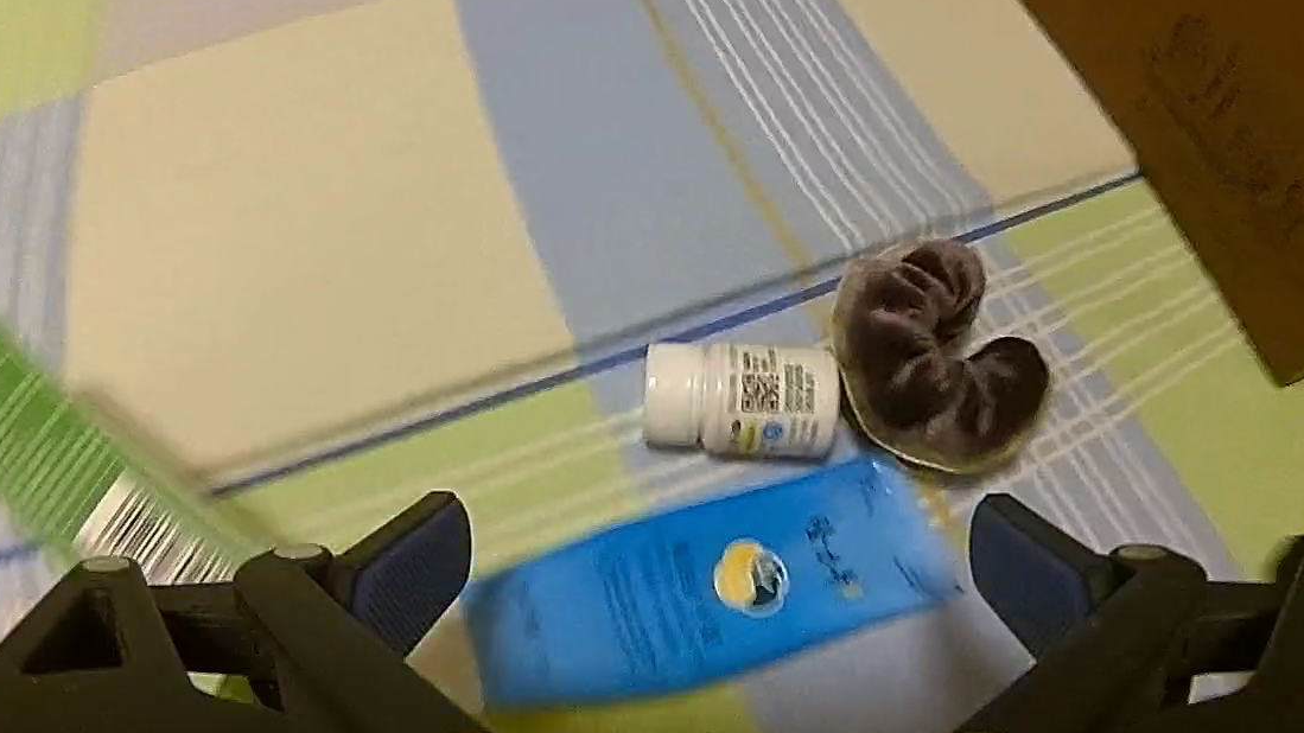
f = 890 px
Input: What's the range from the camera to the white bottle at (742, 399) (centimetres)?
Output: 21.2 centimetres
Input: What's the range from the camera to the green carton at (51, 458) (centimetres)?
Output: 13.8 centimetres
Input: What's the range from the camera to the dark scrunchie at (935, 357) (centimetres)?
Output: 21.2 centimetres
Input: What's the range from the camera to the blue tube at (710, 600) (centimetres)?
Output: 19.6 centimetres
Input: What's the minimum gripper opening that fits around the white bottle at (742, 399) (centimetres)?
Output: 2.9 centimetres
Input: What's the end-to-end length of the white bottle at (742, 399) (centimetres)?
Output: 4.8 centimetres
